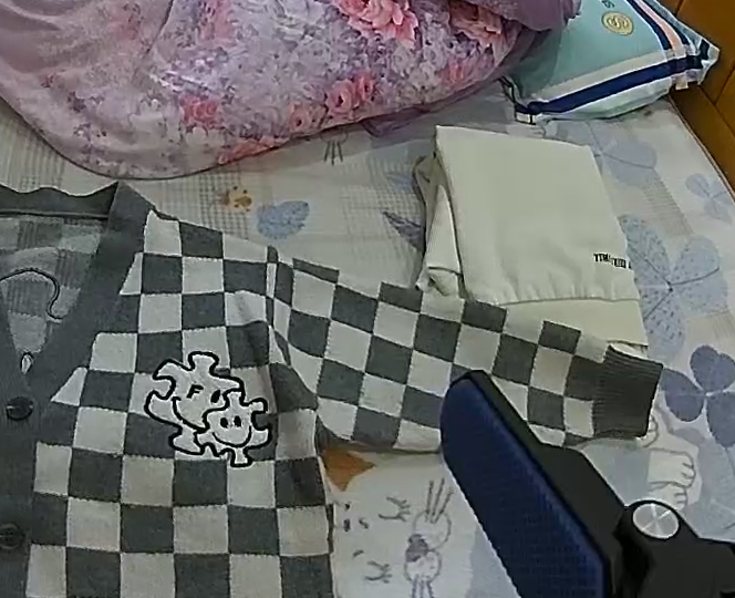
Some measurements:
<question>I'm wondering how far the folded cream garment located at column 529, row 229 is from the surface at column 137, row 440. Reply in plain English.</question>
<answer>Roughly 20.6 in.</answer>
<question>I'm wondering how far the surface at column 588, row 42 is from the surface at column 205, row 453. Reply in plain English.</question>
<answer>Roughly 35.3 in.</answer>
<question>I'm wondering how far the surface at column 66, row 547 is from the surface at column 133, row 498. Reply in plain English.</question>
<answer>Roughly 3.0 in.</answer>
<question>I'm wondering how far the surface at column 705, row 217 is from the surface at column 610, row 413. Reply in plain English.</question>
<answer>Roughly 17.4 in.</answer>
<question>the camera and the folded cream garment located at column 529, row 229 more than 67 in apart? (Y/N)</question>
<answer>N</answer>
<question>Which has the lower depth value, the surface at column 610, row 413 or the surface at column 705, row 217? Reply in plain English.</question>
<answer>The surface at column 610, row 413 is in front.</answer>
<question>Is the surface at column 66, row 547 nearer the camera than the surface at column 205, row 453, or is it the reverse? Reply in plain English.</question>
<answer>That's the surface at column 66, row 547.</answer>
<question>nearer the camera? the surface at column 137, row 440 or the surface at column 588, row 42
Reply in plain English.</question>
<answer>Going with the surface at column 137, row 440.</answer>
